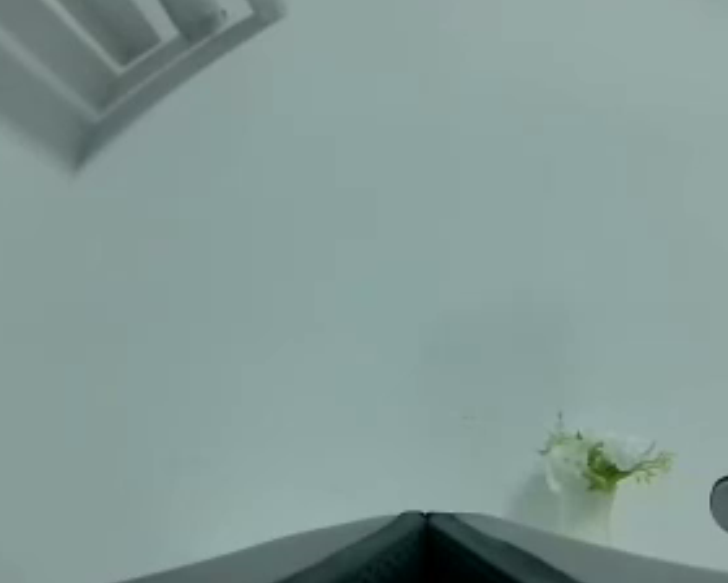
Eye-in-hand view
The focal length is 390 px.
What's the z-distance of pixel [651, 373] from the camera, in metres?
Its depth is about 0.510 m.
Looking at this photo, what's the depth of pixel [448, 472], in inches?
I'd say 21.4 in.
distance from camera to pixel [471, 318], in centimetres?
Estimated at 60.3 cm.
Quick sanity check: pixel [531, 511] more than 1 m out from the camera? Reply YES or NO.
NO
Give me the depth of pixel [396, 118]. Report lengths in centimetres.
The camera is 74.6 cm from pixel [396, 118].
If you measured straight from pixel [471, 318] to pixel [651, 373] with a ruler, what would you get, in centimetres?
Close to 30.6 cm.
